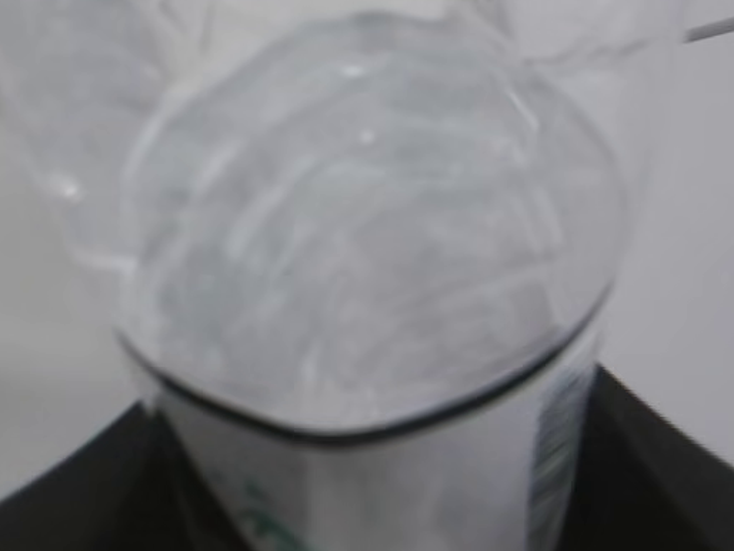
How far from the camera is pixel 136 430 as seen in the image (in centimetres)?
9.0

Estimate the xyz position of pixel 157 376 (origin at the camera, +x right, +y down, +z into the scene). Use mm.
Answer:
(-67, 32, 231)

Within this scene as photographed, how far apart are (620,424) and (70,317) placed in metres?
0.18

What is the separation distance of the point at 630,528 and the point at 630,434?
13 millimetres

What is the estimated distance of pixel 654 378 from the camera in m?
0.28

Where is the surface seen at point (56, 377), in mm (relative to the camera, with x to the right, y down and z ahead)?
(-94, 30, 219)

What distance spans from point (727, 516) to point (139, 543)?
0.06 metres

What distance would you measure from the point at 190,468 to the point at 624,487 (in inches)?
2.09

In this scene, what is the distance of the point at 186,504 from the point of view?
0.09m

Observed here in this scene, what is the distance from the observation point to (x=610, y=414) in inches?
3.51

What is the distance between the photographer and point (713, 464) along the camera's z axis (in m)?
0.08

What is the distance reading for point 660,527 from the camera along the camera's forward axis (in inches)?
2.67

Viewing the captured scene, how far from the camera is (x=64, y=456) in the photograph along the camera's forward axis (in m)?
0.22

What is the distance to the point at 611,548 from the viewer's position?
82 millimetres

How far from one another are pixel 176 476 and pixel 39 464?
0.478 ft

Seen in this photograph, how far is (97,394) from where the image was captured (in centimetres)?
22.8

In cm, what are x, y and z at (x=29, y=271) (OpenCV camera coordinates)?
(-10.2, -0.1, 21.6)
